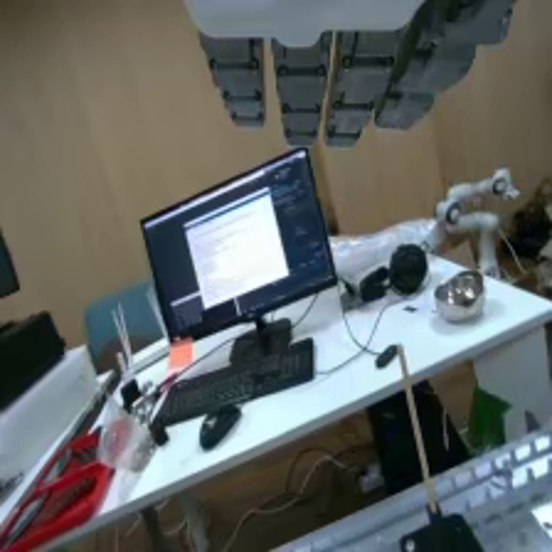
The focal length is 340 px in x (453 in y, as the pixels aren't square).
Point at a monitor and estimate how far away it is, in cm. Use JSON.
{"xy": [242, 252], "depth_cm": 103.3}
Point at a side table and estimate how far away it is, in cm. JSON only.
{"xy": [358, 370], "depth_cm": 77.0}
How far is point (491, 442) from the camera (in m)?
1.08
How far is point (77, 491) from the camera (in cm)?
74.1
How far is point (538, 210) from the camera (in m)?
2.71
